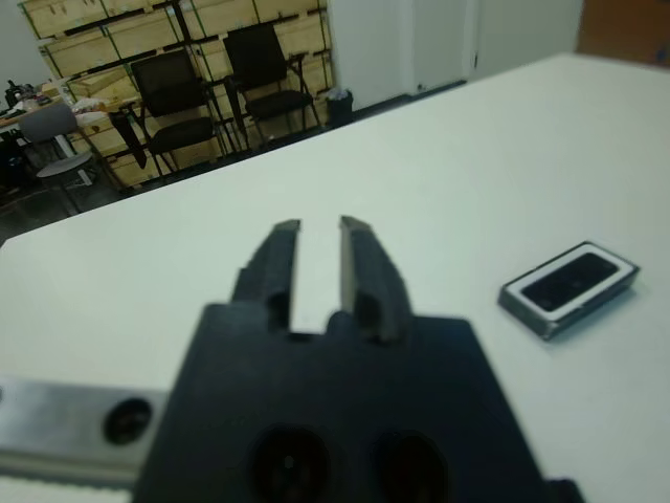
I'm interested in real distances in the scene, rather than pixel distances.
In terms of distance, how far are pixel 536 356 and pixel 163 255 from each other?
1.519 feet

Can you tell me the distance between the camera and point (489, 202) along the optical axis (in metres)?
0.405

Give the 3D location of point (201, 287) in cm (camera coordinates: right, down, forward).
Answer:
(-14.8, 4.3, 38.7)

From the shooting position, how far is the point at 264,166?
628 mm

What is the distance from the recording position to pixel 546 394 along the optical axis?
0.225m

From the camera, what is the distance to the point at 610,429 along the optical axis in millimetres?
200

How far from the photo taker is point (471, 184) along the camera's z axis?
1.452ft

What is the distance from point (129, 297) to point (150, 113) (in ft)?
8.599

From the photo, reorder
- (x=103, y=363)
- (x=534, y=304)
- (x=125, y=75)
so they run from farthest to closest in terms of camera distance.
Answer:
(x=125, y=75), (x=103, y=363), (x=534, y=304)

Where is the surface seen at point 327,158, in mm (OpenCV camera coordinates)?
(15, -184, 599)

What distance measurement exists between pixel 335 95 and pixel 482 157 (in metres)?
2.696

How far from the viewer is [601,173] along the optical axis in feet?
1.334

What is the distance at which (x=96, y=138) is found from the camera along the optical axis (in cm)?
262.5

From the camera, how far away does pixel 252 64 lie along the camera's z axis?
2.427 metres

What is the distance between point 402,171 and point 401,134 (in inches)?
5.90

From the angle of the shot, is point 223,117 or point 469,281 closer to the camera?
point 469,281

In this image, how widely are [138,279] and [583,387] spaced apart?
491 mm

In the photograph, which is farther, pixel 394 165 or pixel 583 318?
pixel 394 165

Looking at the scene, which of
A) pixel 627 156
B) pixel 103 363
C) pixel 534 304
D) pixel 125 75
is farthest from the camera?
pixel 125 75

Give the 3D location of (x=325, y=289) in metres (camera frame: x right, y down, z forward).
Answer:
(0.006, 0.040, 0.345)

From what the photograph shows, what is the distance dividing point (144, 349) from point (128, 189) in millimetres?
3086

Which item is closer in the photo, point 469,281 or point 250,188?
point 469,281

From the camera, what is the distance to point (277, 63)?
2481mm
